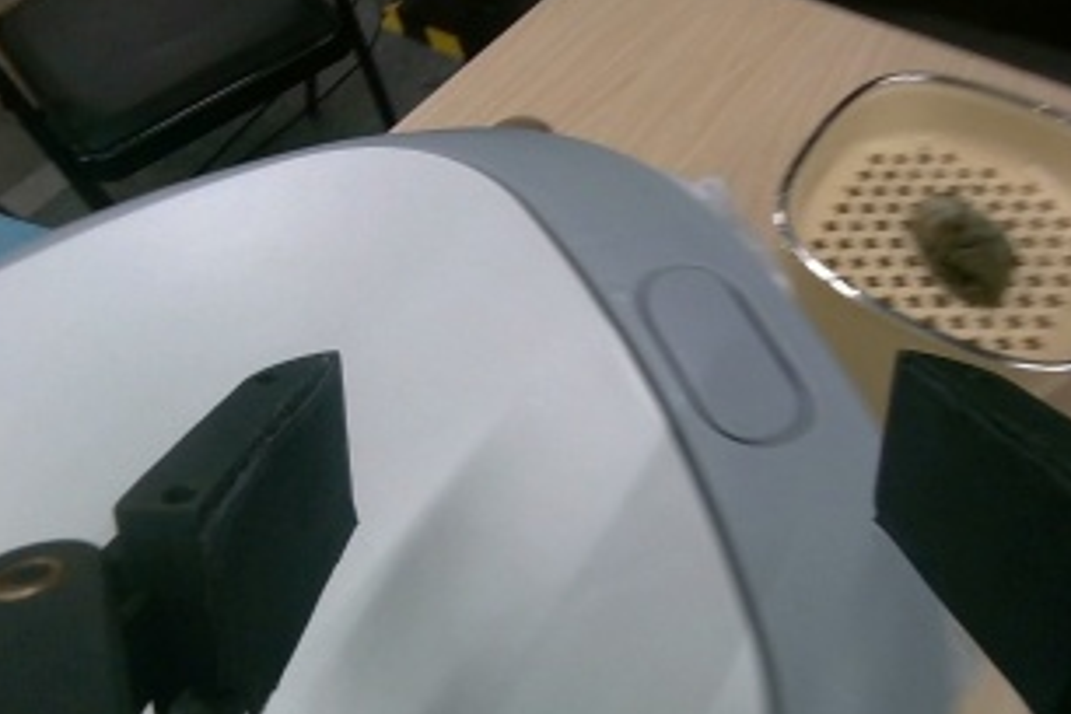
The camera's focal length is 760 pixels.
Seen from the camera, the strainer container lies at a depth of 36.5 cm.
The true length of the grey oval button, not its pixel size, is 4.2 cm.
